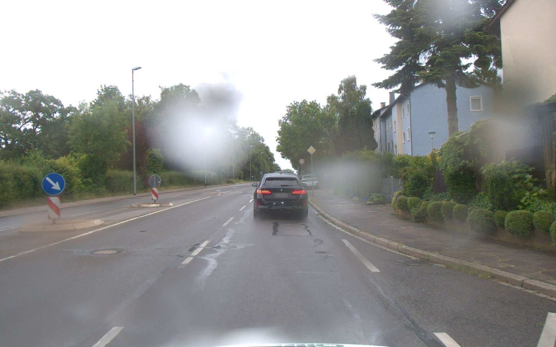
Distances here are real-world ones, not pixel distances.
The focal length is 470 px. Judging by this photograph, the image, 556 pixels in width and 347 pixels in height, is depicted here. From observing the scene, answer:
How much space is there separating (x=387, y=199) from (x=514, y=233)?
1264 cm

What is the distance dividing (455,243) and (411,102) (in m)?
40.2

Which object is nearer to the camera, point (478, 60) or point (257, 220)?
point (257, 220)

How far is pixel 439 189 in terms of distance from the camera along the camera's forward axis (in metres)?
13.6

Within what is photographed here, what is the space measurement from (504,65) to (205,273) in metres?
13.4

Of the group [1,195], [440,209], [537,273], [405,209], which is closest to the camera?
[537,273]

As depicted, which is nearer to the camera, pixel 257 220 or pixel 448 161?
pixel 448 161

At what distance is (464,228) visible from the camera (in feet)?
36.8

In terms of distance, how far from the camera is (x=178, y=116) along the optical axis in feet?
209

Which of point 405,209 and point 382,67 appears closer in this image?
point 405,209

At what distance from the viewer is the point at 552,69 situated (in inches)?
573

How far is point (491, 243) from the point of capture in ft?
30.5

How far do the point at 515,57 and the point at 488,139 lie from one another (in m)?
5.79

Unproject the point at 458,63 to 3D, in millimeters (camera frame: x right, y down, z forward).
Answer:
(8670, -5038, 23015)

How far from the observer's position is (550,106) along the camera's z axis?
9651 mm

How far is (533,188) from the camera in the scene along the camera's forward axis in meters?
9.90

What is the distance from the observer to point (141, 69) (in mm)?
39621

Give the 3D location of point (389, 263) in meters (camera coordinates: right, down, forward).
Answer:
(1.85, 1.52, 8.04)

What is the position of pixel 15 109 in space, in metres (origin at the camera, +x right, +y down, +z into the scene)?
(-44.50, -9.77, 77.79)

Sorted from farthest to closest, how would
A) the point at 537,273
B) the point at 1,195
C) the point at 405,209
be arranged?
the point at 1,195 → the point at 405,209 → the point at 537,273

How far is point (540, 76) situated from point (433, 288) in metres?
11.6

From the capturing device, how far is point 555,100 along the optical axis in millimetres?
9573

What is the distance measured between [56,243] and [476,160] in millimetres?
9667
